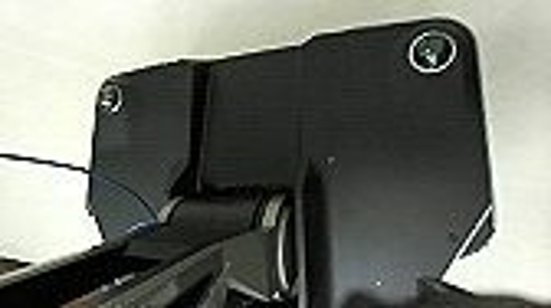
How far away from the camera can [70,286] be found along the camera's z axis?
23.4cm

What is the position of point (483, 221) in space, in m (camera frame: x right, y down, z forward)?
(0.250, 0.080, 0.354)

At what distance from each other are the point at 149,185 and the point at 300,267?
303 mm

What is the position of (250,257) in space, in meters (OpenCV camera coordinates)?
(-0.025, 0.108, 0.310)

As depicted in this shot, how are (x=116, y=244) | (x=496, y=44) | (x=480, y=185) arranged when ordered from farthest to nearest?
(x=496, y=44) → (x=480, y=185) → (x=116, y=244)

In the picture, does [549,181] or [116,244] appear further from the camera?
[549,181]

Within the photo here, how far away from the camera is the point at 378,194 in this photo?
38.9 centimetres

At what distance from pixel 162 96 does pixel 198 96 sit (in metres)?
0.068

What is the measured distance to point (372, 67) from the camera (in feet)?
1.331

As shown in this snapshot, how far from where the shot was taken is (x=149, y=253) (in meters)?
0.276

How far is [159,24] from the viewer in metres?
0.871

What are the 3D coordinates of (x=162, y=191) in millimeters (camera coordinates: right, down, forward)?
(-191, 64, 503)

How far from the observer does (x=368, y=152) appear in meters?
0.397

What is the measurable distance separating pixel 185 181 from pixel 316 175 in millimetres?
218

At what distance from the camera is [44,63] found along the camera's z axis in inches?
40.57

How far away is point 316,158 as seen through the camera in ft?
1.349

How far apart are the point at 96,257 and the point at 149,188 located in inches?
10.50

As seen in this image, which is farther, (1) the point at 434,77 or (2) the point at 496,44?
(2) the point at 496,44

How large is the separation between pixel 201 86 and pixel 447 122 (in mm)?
393

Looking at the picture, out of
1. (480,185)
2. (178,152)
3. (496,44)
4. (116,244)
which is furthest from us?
(496,44)

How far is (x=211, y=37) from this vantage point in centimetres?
81.4

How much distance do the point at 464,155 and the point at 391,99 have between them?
0.111 meters
